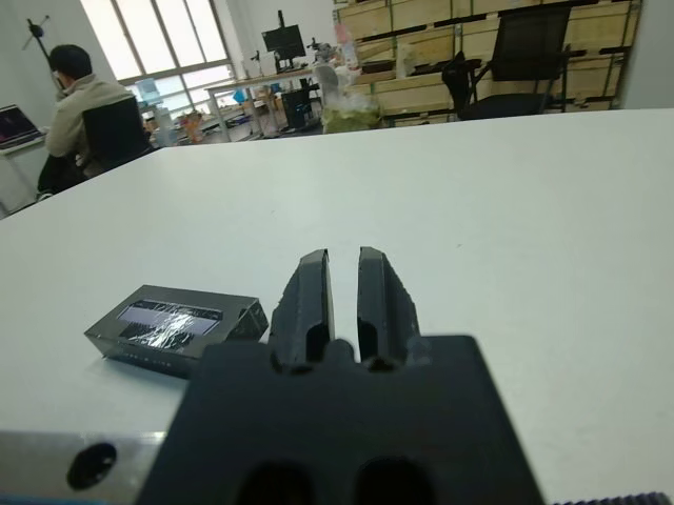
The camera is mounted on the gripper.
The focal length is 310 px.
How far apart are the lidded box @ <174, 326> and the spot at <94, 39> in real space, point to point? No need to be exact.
4.46 meters
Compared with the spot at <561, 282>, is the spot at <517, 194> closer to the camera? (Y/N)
N
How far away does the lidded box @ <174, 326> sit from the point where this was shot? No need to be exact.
0.21 meters
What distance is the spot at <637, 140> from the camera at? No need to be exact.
0.40 meters
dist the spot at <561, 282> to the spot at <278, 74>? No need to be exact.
4.04 meters
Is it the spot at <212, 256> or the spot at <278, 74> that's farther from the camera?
The spot at <278, 74>
